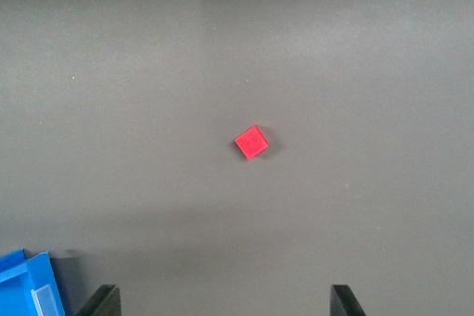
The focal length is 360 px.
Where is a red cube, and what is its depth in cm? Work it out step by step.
Pixel: (252, 142)
Opposite edges: (244, 131), (259, 152)
Span in the image = sqrt((259 - 244)^2 + (152 - 131)^2) = 26 px
True span ≈ 4.0 cm
Depth = focal length * true span / span in the image = 360 * 4.0 / 26 = 55.4 cm
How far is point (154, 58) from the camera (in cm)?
54.5
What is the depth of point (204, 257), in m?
0.603
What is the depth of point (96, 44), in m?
0.547
